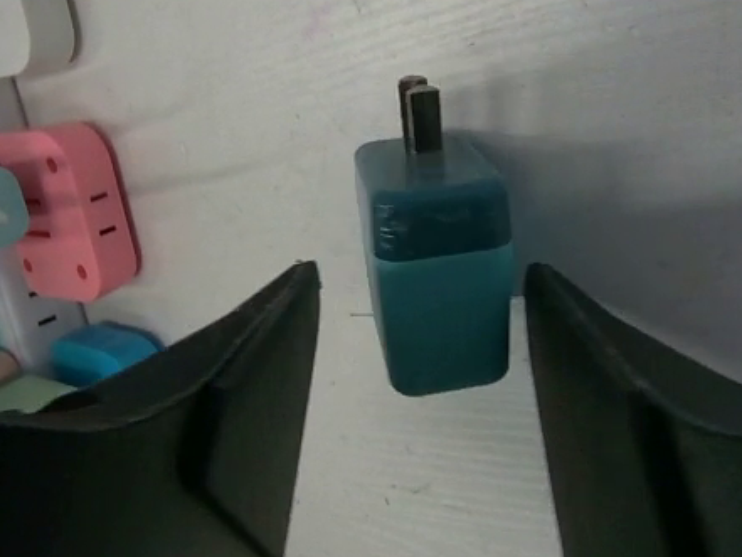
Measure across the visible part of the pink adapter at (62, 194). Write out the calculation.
Physical size: about 6.3 cm
Edges: (42, 128), (94, 299)
Size in the image = sqrt((94 - 42)^2 + (299 - 128)^2) = 179 px
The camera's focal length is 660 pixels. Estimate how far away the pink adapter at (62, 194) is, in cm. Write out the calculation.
Distance from the camera = focal length * physical size / size in the image = 660 * 6.3 / 179 = 23.2 cm
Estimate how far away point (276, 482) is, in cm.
11.2
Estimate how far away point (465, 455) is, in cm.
18.7
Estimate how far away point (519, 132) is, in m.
0.149
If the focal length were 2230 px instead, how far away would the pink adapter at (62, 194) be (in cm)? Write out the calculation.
Distance from the camera = focal length * physical size / size in the image = 2230 * 6.3 / 179 = 78.5 cm
